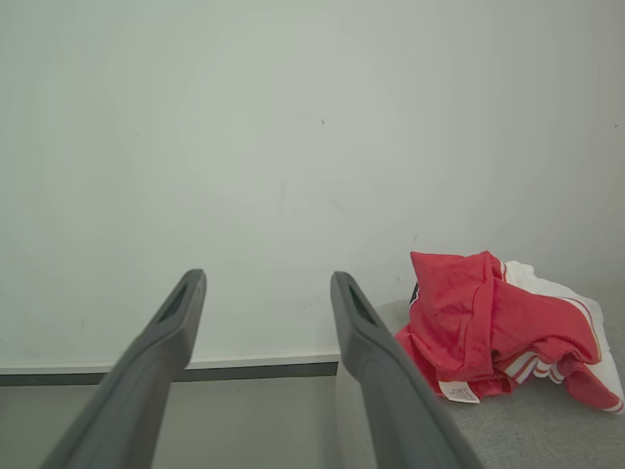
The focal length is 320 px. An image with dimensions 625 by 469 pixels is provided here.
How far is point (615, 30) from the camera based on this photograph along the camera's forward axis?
0.605 metres

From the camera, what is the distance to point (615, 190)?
0.693 metres

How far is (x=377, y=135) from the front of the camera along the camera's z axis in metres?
0.631

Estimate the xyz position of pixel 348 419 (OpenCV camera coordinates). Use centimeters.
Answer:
(4.7, 24.1, 40.2)

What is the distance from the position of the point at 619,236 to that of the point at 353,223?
56.5 cm

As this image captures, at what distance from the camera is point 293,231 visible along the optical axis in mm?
677

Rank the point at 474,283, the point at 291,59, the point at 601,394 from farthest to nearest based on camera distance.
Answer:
the point at 291,59 > the point at 474,283 > the point at 601,394

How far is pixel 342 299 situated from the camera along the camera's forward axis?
0.098 meters

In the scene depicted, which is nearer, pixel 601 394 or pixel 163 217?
pixel 601 394

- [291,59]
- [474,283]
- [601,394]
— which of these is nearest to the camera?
[601,394]

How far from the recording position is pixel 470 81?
0.615m

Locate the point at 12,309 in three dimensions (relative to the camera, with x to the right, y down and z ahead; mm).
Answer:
(-750, 183, 684)

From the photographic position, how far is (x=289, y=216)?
2.188 ft

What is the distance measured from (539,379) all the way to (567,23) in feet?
2.027

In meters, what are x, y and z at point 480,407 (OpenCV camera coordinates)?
(0.150, 0.155, 0.288)

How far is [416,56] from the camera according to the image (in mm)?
597

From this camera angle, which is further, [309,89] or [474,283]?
[309,89]

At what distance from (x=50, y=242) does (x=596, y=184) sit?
3.792 feet

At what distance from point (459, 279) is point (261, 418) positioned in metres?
0.572

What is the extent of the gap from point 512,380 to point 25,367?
3.524 feet

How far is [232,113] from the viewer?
23.61 inches

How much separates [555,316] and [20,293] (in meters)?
0.991

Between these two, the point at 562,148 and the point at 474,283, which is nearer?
the point at 474,283
